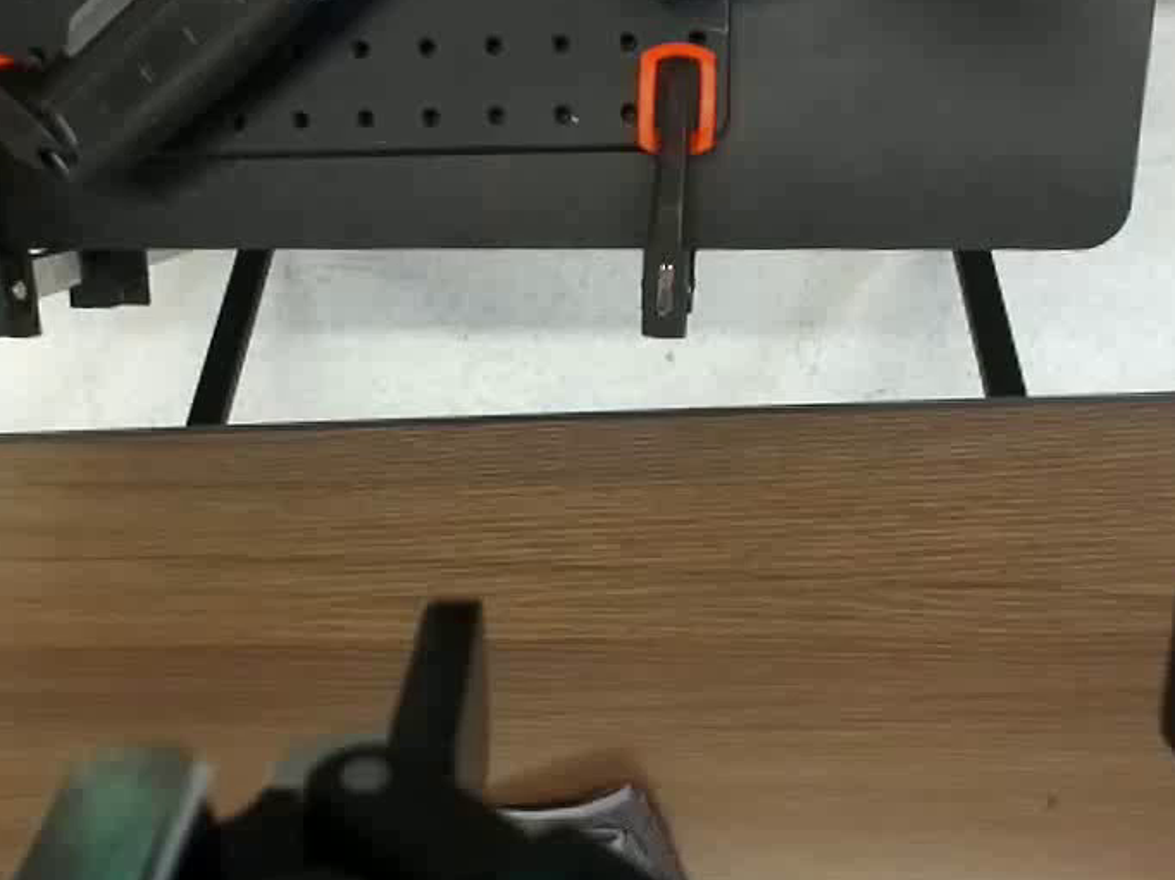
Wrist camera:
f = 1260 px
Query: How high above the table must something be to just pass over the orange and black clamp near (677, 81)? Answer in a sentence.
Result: It reaches 4.9cm.
